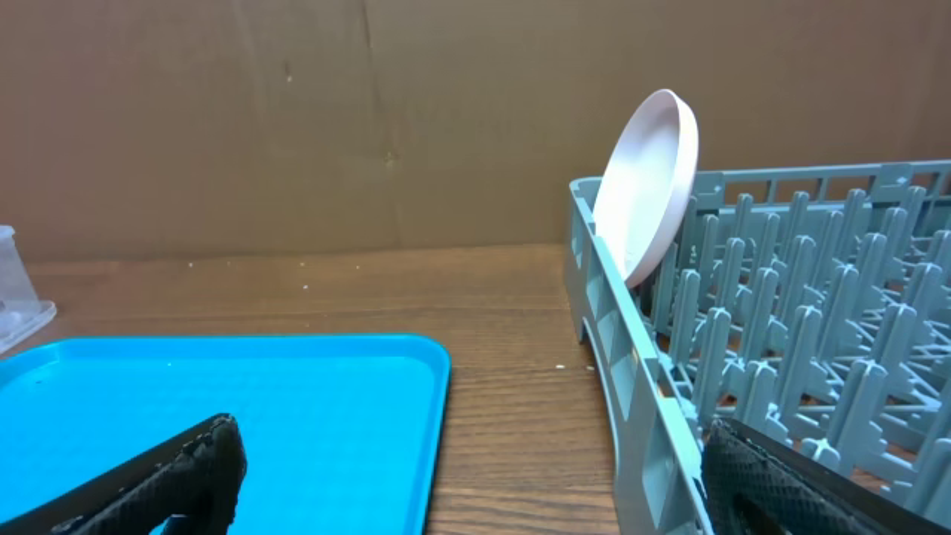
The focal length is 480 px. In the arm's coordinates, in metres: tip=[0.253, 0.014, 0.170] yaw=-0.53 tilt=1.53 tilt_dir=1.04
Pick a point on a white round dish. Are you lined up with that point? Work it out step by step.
White round dish: at (642, 199)
Where the gripper would land if lowered straight down: below the picture
Gap right in the picture ≈ 0.156 m
Gap up in the picture ≈ 0.373 m
Picture right, in the arm's axes = (cos(yaw), sin(yaw)) = (cos(-0.53), sin(-0.53)) = (0.863, -0.506)
Picture up, in the arm's axes = (-sin(yaw), cos(yaw)) = (0.506, 0.863)
Move = gap right × picture right + gap up × picture up = 0.156 × (0.863, -0.506) + 0.373 × (0.506, 0.863) = (0.323, 0.243) m
Goal = tip + move = (0.253, 0.014) + (0.323, 0.243) = (0.576, 0.257) m
Length of the move = √(0.323² + 0.243²) = 0.404 m
Lined up (within 0.02 m)? 0.404 ≥ 0.02, so no
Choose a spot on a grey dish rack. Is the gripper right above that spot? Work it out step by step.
Grey dish rack: at (856, 394)
Where the gripper would land if lowered straight down: below the picture
Gap right in the picture ≈ 0.183 m
Gap up in the picture ≈ 0.114 m
Picture right, in the arm's axes = (cos(yaw), sin(yaw)) = (cos(-0.53), sin(-0.53)) = (0.863, -0.506)
Picture up, in the arm's axes = (-sin(yaw), cos(yaw)) = (0.506, 0.863)
Move = gap right × picture right + gap up × picture up = 0.183 × (0.863, -0.506) + 0.114 × (0.506, 0.863) = (0.216, 0.006) m
Goal = tip + move = (0.253, 0.014) + (0.216, 0.006) = (0.469, 0.020) m
Length of the move = √(0.216² + 0.006²) = 0.216 m
Lined up (within 0.02 m)? 0.216 ≥ 0.02, so no
